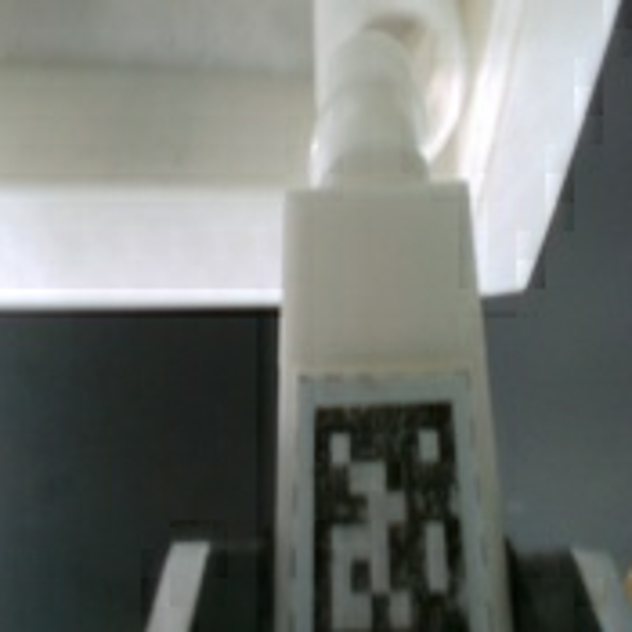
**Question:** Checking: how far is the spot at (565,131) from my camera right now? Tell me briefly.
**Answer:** Depth: 13.2 centimetres.

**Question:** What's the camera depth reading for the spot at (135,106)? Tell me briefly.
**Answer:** Approximately 14.7 centimetres.

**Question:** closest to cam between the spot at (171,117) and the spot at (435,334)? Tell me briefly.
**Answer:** I'd say the spot at (435,334).

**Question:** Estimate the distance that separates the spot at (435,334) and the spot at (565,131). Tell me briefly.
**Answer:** Close to 7.4 centimetres.

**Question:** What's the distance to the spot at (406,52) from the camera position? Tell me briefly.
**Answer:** Roughly 11.6 centimetres from the viewpoint.

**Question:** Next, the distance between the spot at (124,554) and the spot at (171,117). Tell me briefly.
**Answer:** They're about 18.4 centimetres apart.

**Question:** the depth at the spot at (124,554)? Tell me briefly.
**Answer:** Looks like 29.3 centimetres.

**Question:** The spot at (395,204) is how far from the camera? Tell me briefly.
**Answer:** 8.3 centimetres, roughly.

